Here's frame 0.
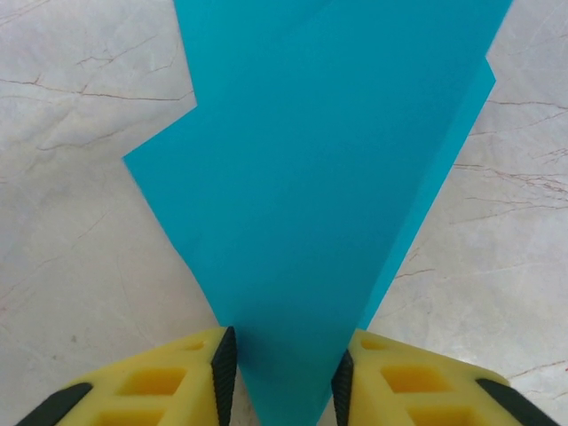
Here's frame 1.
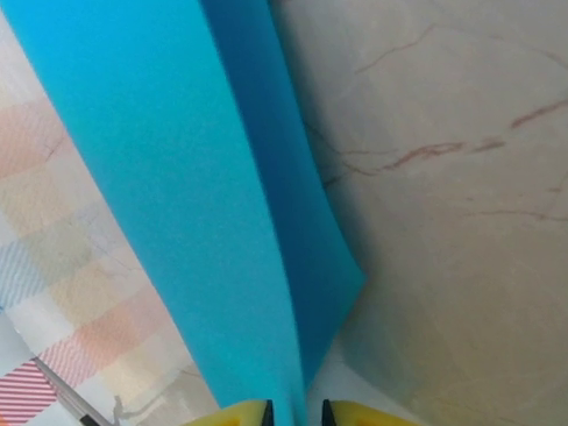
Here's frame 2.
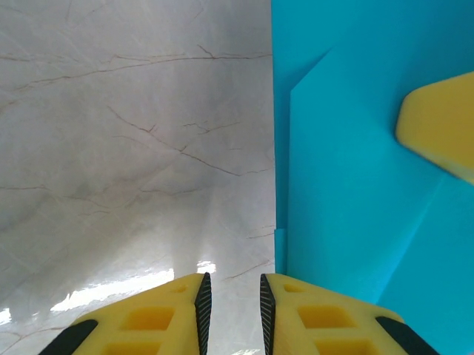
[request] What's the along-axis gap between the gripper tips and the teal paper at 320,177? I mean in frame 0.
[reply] Close to 26 mm.
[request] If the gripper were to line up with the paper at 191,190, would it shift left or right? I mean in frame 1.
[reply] left
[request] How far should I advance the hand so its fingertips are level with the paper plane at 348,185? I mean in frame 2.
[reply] 11 mm forward.
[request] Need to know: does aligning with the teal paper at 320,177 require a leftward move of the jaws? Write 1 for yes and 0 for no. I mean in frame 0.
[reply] 0
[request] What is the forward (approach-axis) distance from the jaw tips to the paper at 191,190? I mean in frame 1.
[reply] Roughly 30 mm ahead of the tips.
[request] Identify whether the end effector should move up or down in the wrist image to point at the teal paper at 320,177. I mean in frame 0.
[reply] Should be up.
